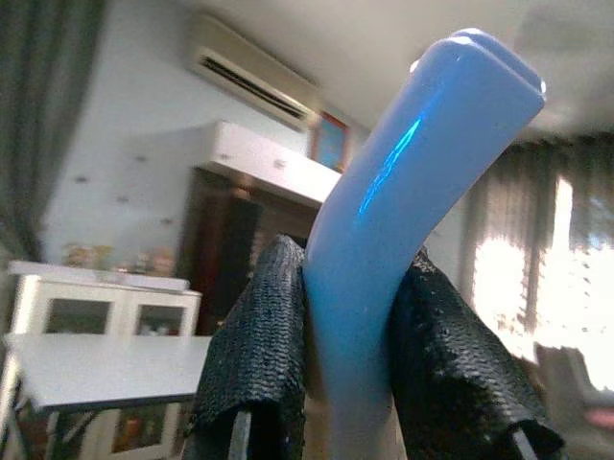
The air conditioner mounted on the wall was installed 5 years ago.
1. What depth would a depth sensor at the camera report for the blue grip at (392, 192)? Tell me briefly.
Maybe 7.3 cm.
2. Where along the depth axis is the surface at (315, 328), counting from the camera? Answer in a sentence.
It's roughly 7.7 cm from the lens.
3. What depth does the camera see the surface at (436, 216) at? Answer in a sentence.
It's roughly 7.6 cm from the lens.
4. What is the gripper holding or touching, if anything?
A smooth, curved blue object
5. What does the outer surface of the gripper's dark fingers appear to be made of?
It appears to be made of a coarse, textured fabric or mesh-like material.
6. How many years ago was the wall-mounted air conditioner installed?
5 years ago
7. Work out how far the surface at (421, 67) is from the camera's viewpoint. Answer in a sentence.
It's 7.6 cm away.
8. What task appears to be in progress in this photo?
Holding up an object indoors
